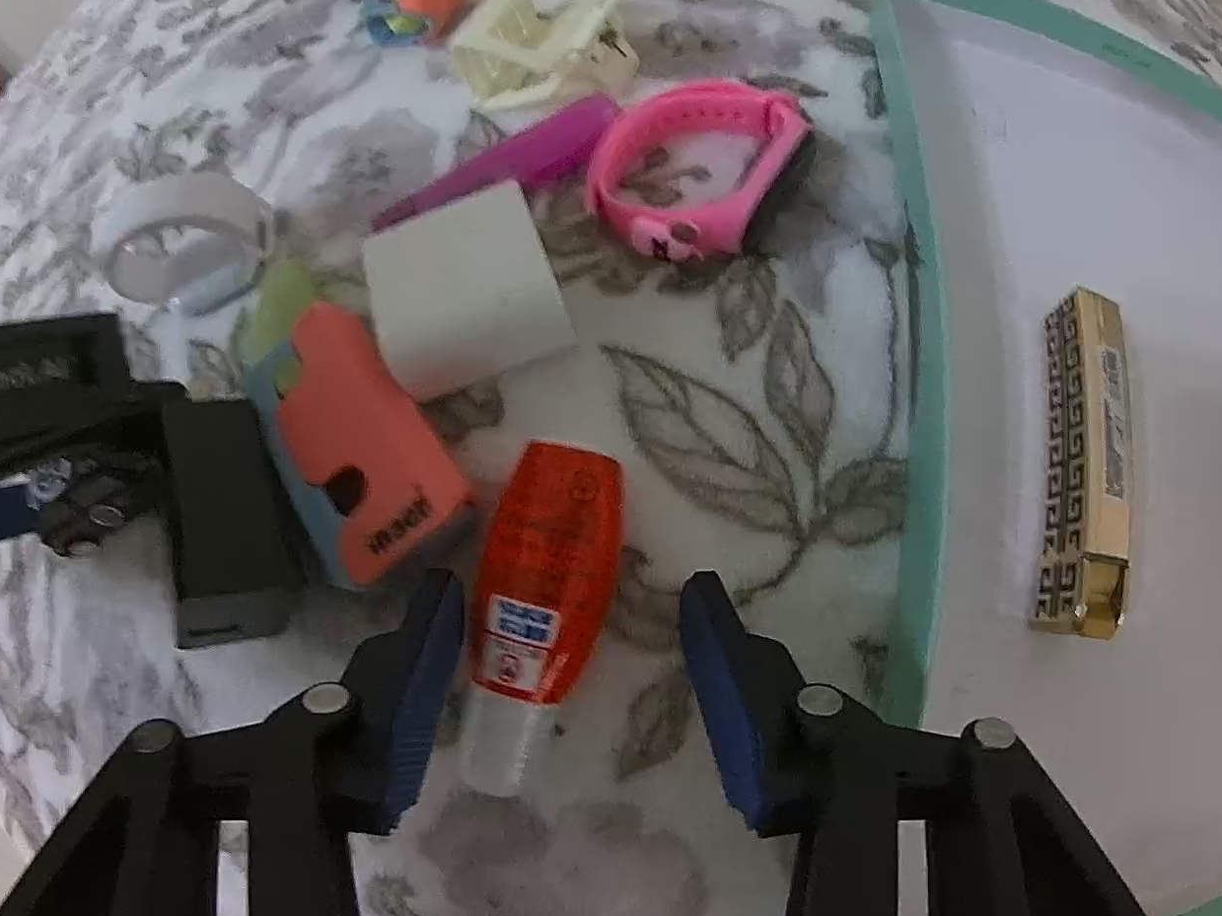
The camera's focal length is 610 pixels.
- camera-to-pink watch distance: 0.159m
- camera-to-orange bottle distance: 0.115m
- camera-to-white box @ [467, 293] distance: 0.130m
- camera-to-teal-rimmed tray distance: 0.125m
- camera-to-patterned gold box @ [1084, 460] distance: 0.097m
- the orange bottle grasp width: 0.026m
